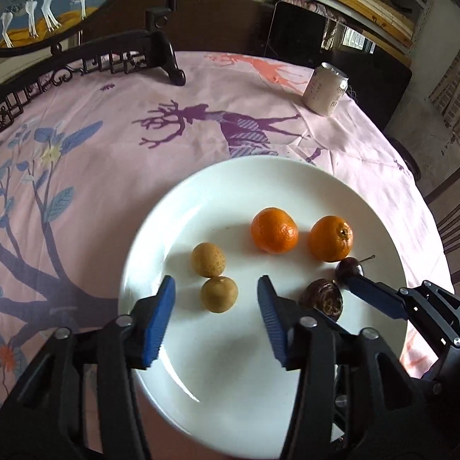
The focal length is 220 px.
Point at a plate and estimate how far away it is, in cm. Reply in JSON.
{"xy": [216, 380], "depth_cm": 12.4}
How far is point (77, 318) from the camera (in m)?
0.133
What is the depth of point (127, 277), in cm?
12.4
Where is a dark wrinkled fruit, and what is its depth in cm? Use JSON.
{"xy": [322, 294], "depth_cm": 14.3}
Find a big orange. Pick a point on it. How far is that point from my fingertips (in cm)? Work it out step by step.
Where the fingertips would meet: pixel (214, 281), depth ≈ 13.1 cm
Big orange: pixel (272, 229), depth ≈ 15.4 cm
Ahead = object depth − fingertip depth = 15.4 − 13.1 = 2.3 cm
Right of the fingertips ≈ 4.2 cm
Down from the fingertips ≈ -3.1 cm
Distance = √(ahead² + right² + down²) = √(2.3² + 4.2² + (-3.1)²) = 5.7 cm
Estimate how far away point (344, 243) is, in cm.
15.4
